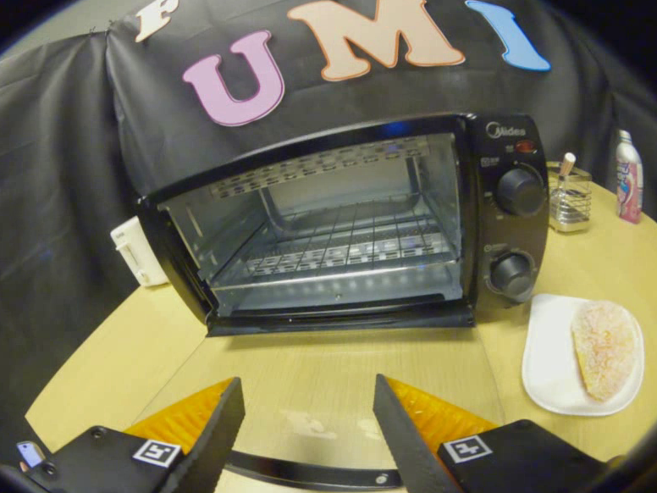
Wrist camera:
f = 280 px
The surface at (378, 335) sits 9.9 in from the camera.
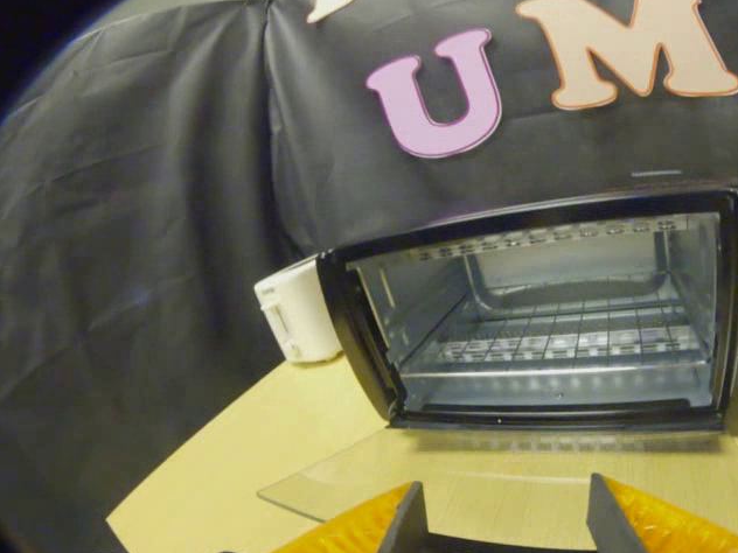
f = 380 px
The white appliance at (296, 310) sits 23.1 in from the camera.
